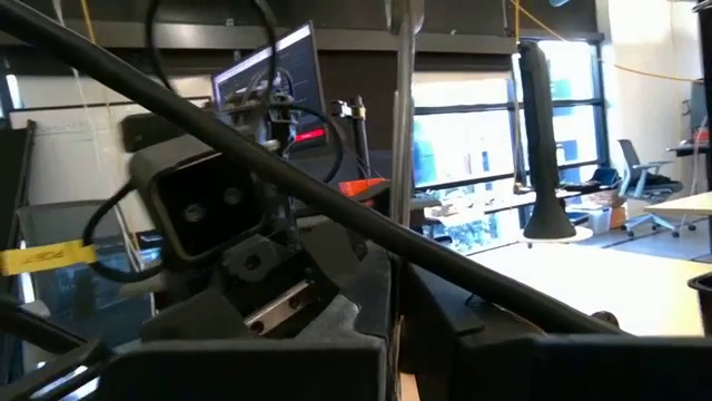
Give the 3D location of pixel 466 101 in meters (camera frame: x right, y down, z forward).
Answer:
(1.061, -1.009, 3.671)

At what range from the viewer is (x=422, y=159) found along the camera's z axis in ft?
11.699

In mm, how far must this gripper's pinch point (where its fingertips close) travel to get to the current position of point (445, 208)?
2156

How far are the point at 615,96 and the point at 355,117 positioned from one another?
3969 millimetres

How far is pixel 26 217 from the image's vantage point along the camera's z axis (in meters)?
1.816

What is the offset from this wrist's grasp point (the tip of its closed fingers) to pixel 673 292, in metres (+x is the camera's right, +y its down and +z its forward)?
(0.603, 0.162, 0.595)

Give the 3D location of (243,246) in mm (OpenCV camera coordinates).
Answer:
(-54, 21, 162)

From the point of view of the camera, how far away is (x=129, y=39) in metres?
2.549

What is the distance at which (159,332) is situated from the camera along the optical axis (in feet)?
0.415

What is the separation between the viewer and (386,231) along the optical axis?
8.1cm

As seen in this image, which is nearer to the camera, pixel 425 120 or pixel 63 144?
pixel 63 144

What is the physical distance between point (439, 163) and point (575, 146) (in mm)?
1764

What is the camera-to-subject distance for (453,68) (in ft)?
11.901

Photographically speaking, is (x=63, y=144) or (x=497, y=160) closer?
(x=63, y=144)

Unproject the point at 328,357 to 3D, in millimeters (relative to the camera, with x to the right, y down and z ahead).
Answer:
(-3, 15, 35)

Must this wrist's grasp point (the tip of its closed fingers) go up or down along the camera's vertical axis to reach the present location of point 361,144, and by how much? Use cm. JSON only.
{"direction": "up", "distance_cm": 23.1}

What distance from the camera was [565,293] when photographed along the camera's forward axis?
2.528 ft

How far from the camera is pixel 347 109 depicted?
50.83 inches

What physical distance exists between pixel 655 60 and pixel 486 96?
1805mm

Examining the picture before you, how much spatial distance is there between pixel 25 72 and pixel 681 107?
558.5cm

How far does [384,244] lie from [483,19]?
4202 mm

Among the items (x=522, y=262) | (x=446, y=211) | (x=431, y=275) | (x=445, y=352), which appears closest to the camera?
(x=445, y=352)

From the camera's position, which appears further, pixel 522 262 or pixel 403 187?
pixel 522 262

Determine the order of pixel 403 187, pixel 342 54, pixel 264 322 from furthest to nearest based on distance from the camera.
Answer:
pixel 342 54, pixel 264 322, pixel 403 187

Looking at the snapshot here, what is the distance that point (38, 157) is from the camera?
221.8 cm

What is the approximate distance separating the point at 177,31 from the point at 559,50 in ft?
12.815

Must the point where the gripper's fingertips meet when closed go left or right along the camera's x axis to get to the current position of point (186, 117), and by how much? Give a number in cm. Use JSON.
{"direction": "left", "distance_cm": 5.0}
